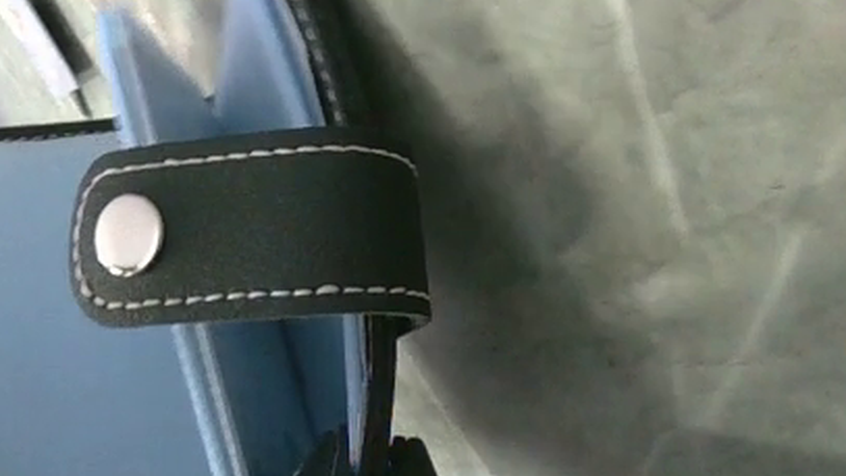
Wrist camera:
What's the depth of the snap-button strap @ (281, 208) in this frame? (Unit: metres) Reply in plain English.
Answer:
In camera coordinates, the snap-button strap @ (281, 208) has a depth of 0.103 m.
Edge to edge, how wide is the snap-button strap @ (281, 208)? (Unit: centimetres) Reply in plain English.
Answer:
Edge to edge, the snap-button strap @ (281, 208) spans 2.1 cm.
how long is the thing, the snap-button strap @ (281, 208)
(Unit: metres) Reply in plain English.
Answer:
The longest measurement of the snap-button strap @ (281, 208) is around 0.041 m.
